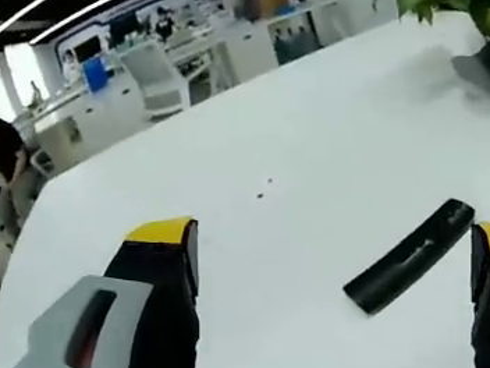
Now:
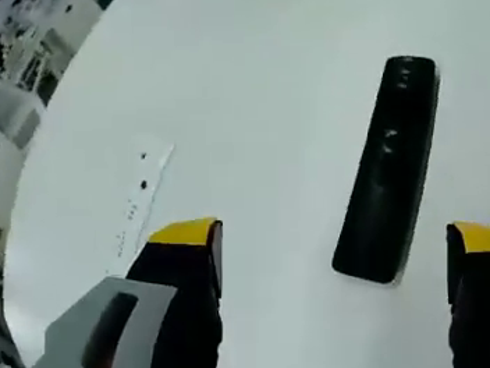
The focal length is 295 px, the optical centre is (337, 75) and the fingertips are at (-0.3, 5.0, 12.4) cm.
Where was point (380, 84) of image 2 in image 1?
[434, 212]
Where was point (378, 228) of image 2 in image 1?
[385, 284]
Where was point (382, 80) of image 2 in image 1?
[437, 210]
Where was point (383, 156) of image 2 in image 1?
[411, 251]
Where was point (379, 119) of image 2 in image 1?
[423, 231]
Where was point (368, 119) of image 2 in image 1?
[413, 228]
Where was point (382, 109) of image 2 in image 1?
[428, 226]
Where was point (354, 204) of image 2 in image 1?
[376, 266]
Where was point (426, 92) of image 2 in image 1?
[460, 229]
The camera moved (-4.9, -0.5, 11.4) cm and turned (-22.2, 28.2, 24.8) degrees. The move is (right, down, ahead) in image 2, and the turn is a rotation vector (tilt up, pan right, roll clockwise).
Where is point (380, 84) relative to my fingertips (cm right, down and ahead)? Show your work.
Same point in image 1: (434, 212)
Lens distortion: too large to triangulate
Depth by eye ≈ 20.7 cm
Right of the camera = (x − centre x) × depth ÷ focal length = (380 − 337) × 20.7 ÷ 295 = 3.0 cm
Down from the camera = (y − centre y) × depth ÷ focal length = (84 − 75) × 20.7 ÷ 295 = 0.6 cm
From the fingertips = (right, down, depth) − fingertips = (3.0, 0.6, 20.7) − (-0.3, 5.0, 12.4) = (3.3, -4.4, 8.3) cm
Between the fingers? no
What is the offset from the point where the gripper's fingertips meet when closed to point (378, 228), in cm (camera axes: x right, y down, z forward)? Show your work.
Same point in image 1: (385, 284)
Lens distortion: too large to triangulate
Depth by eye ≈ 15.2 cm
Right of the camera ≈ 2.3 cm
Down from the camera ≈ 8.7 cm
From the fingertips = (right, down, depth) − fingertips = (2.3, 8.7, 15.2) − (-0.3, 5.0, 12.4) = (2.6, 3.7, 2.8) cm
Between the fingers? no
